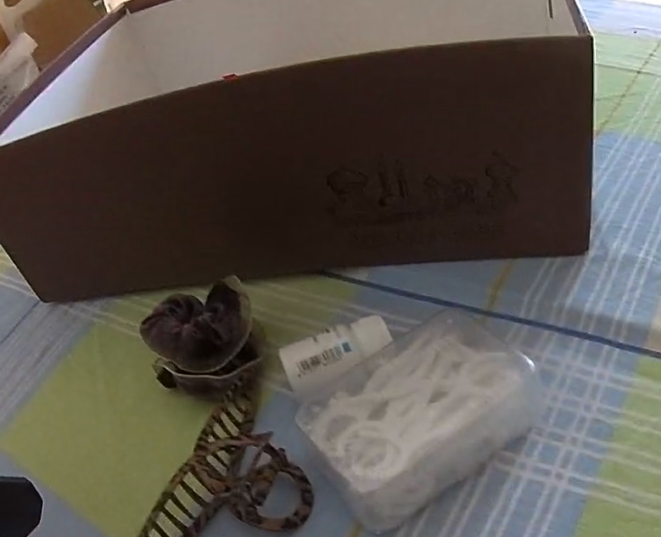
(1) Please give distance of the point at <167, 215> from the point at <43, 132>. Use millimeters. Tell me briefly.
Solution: The Euclidean distance from the point at <167, 215> to the point at <43, 132> measures 83 mm.
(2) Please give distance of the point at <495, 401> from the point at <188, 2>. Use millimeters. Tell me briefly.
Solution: The Euclidean distance from the point at <495, 401> to the point at <188, 2> measures 431 mm.
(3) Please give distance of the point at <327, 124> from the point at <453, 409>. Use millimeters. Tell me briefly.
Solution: The Euclidean distance from the point at <327, 124> to the point at <453, 409> measures 136 mm.
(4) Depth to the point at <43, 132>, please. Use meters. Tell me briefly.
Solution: From the viewpoint of this photo, the point at <43, 132> is 0.302 m away.
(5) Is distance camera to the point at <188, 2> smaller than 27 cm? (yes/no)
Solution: no
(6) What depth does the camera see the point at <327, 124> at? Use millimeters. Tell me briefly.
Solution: Measured from the camera, the point at <327, 124> is 278 mm away.
